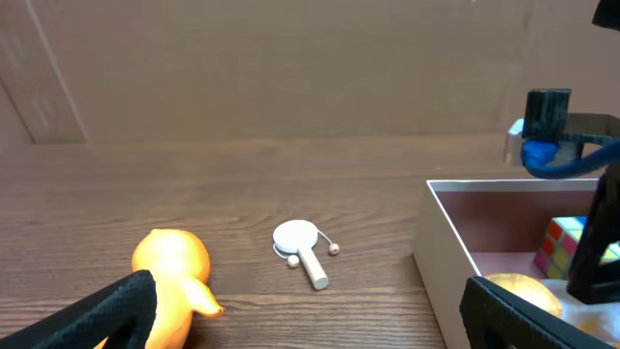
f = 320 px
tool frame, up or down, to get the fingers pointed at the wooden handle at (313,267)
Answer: down
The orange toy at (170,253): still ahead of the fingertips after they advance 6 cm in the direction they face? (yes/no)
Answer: Yes
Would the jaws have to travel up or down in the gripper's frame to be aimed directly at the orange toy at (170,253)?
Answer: down
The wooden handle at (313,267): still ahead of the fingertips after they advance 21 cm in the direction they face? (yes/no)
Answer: No
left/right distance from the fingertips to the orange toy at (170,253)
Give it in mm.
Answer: left by 118
